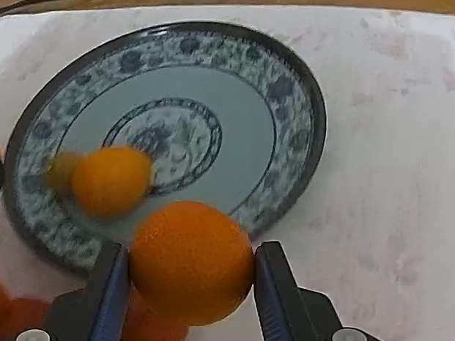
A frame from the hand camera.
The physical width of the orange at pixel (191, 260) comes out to 3 cm.
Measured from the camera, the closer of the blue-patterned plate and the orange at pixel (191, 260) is the orange.
